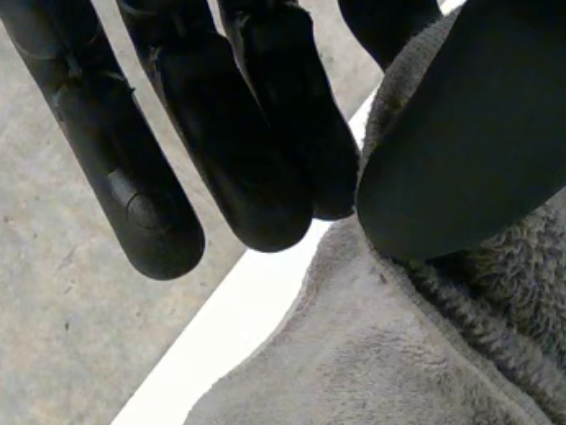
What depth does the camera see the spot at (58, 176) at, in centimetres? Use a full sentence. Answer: In camera coordinates, the spot at (58, 176) has a depth of 68.7 cm.
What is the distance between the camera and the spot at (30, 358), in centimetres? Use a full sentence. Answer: The camera is separated from the spot at (30, 358) by 66.9 cm.
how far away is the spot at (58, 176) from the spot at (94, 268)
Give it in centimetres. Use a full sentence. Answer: The actual distance between the spot at (94, 268) and the spot at (58, 176) is close to 10.1 cm.
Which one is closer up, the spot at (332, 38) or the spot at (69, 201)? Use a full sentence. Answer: Of the spot at (332, 38) and the spot at (69, 201), the lower depth value goes to the spot at (69, 201).
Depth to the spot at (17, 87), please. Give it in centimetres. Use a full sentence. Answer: The camera sees the spot at (17, 87) at a depth of 67.9 cm.
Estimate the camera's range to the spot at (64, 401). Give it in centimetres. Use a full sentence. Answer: The spot at (64, 401) has a depth from the camera of 67.7 cm.
